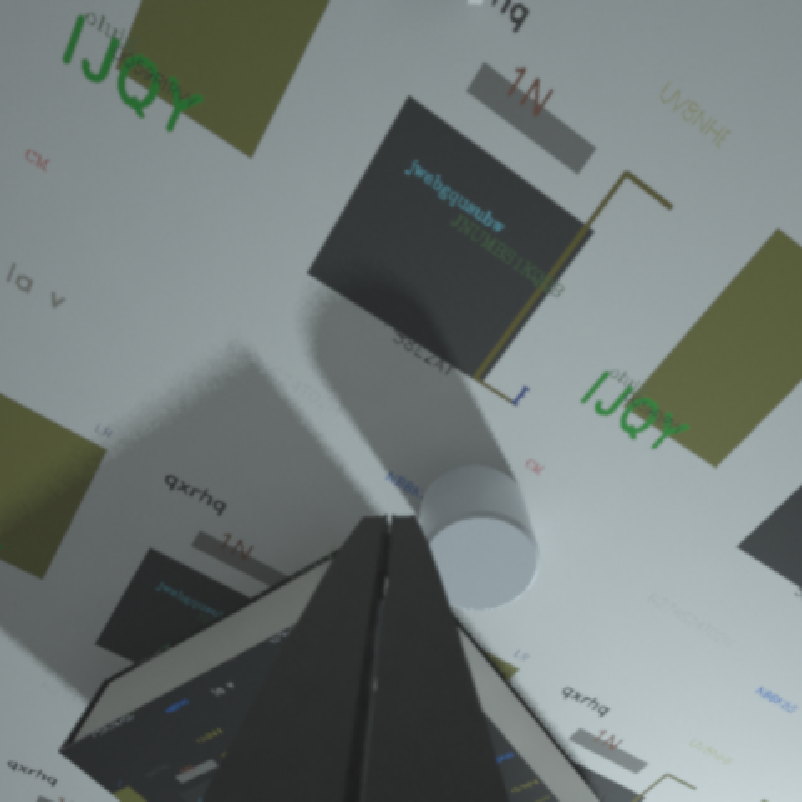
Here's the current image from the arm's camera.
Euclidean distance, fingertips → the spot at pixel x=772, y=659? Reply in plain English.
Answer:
0.183 m from the fingertips.
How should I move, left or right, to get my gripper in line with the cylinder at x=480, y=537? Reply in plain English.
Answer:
Right, no doubt.
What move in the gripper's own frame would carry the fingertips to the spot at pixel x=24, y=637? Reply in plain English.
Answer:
Estimate: 0.150 m to the left, 0.094 m down and 0.062 m forward.
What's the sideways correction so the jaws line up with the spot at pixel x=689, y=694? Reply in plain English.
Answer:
Close to 0.115 m to the right.
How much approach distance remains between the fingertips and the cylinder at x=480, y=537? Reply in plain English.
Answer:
0.029 m or so.
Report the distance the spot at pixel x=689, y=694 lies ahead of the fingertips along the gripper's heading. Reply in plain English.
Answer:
The spot at pixel x=689, y=694 is 0.059 m ahead.
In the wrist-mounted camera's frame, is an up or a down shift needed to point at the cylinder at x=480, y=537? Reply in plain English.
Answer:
Down from the camera's view.
